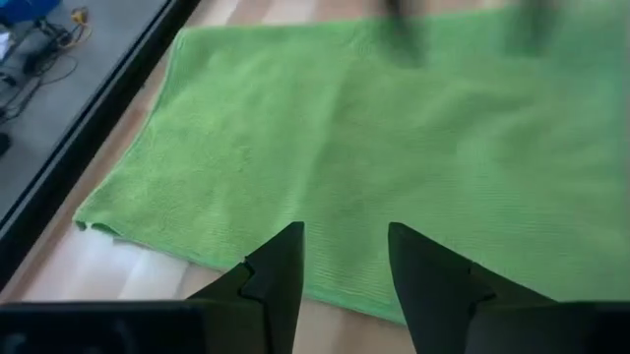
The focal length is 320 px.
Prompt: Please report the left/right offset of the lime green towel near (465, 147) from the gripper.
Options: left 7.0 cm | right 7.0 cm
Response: right 7.0 cm

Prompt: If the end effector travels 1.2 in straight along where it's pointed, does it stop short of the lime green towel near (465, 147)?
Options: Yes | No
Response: Yes

